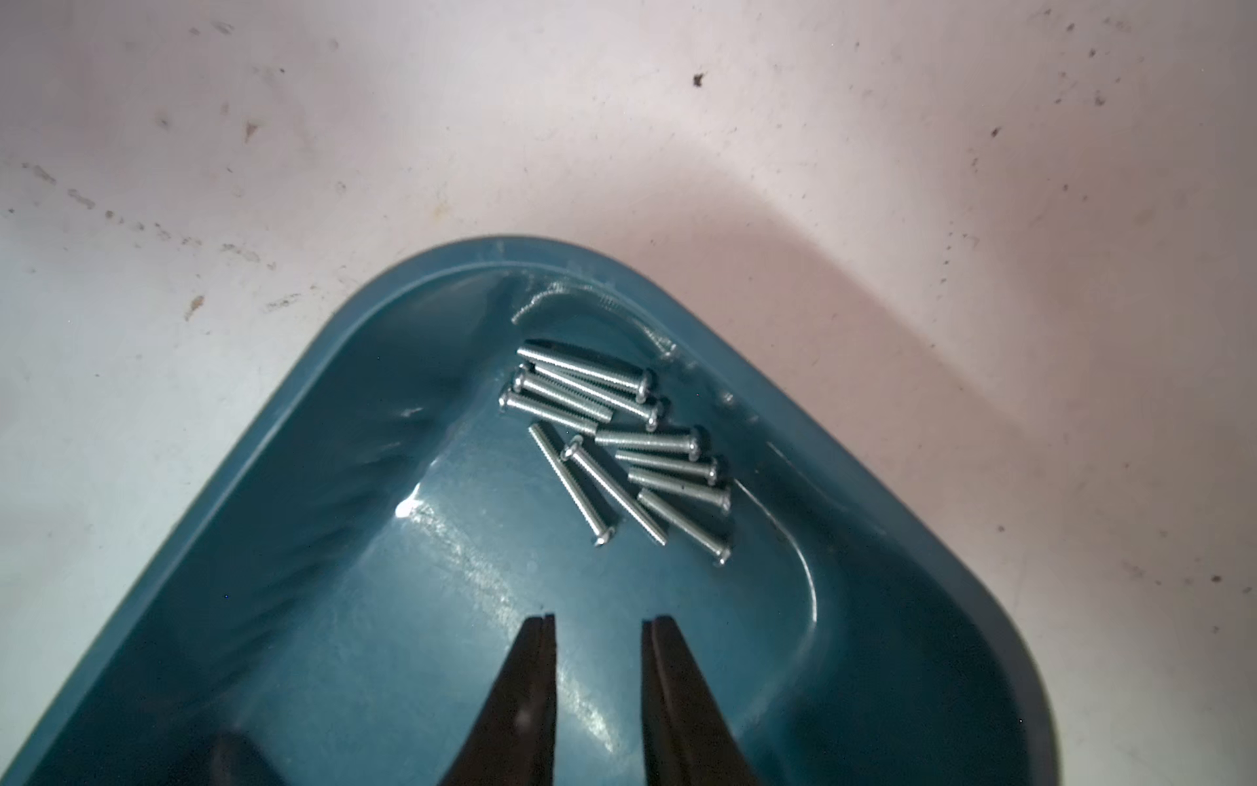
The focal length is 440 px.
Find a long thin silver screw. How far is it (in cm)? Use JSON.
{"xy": [648, 498], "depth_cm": 14.4}
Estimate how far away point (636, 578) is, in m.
0.147
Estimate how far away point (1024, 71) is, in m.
0.131
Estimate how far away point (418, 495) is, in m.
0.153
